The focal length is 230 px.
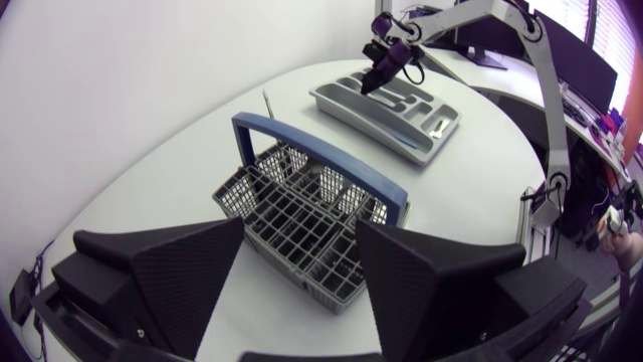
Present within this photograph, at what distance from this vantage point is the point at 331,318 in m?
0.268

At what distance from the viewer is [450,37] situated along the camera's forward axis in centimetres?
106.1

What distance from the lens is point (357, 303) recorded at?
28.1cm

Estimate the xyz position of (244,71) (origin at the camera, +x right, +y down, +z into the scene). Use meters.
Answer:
(-0.235, -0.321, 0.725)

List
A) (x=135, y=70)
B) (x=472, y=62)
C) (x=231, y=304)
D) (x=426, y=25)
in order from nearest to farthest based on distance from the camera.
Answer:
(x=231, y=304) < (x=426, y=25) < (x=135, y=70) < (x=472, y=62)

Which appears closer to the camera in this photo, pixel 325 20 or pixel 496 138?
pixel 496 138

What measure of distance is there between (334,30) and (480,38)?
2.799 ft

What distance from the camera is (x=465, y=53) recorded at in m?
1.074

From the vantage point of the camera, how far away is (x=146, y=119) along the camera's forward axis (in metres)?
0.521

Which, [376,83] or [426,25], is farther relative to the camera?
[376,83]

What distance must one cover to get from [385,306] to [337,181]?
22.9 cm

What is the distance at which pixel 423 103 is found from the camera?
0.570 m

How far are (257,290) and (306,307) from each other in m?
0.079

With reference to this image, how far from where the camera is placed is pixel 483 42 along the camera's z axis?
2.913ft

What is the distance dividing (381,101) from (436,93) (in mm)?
273

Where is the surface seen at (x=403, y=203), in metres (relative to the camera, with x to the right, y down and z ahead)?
(0.070, 0.030, 0.163)

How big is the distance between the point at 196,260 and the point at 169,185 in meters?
0.496

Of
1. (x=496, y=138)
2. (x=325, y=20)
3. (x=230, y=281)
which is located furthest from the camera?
(x=325, y=20)

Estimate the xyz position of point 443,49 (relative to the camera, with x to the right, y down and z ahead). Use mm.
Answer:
(822, -715, 1122)

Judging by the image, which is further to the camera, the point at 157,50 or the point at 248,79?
the point at 248,79

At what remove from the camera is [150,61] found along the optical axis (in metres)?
0.457

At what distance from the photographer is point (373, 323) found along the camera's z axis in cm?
25.6

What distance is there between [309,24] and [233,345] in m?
1.045
